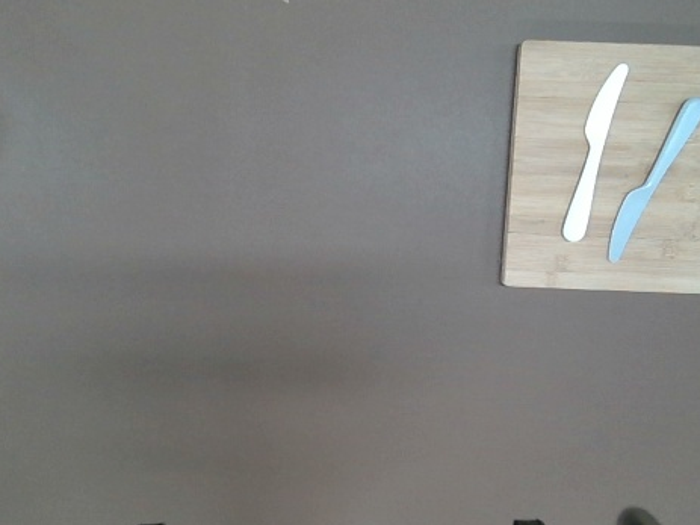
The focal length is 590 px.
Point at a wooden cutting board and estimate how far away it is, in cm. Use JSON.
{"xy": [693, 245], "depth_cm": 59.3}
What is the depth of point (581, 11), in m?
0.559
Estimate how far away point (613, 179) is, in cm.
57.8
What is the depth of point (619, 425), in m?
0.640
